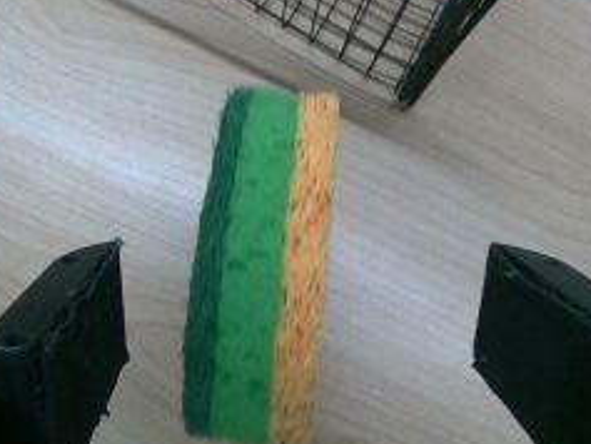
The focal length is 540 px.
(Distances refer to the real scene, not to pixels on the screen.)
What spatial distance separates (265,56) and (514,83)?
103 mm

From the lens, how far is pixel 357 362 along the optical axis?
0.20 meters

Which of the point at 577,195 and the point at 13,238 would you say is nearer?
the point at 13,238

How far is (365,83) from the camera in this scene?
227 millimetres

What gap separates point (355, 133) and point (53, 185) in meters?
0.12

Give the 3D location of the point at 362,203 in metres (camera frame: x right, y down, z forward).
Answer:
(0.026, -0.007, 0.216)

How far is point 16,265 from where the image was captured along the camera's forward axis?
0.20 meters

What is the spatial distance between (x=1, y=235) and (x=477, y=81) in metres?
0.20

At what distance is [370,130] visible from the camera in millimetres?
223

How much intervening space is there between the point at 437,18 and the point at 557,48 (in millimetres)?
51

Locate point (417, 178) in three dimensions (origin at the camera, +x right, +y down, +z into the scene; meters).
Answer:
(0.048, -0.017, 0.220)

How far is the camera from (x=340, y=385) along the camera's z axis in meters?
0.20

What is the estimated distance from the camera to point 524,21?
23.9 cm

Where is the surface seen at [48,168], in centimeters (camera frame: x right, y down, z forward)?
(-9.8, -2.1, 20.9)

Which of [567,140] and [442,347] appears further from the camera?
[567,140]

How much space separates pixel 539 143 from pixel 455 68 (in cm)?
4.6

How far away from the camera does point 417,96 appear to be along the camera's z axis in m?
0.21

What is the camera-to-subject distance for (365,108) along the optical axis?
0.23 metres

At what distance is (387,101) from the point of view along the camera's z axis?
0.23 m

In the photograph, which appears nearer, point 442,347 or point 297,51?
point 442,347

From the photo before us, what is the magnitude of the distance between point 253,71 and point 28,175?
10.0 cm
